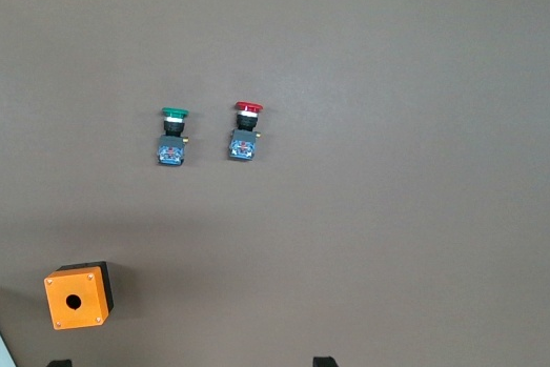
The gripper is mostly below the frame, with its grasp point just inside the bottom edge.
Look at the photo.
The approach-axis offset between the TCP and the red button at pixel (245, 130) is 0.422 m.
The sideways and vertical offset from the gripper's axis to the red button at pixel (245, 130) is 0.050 m to the right and 0.132 m up.
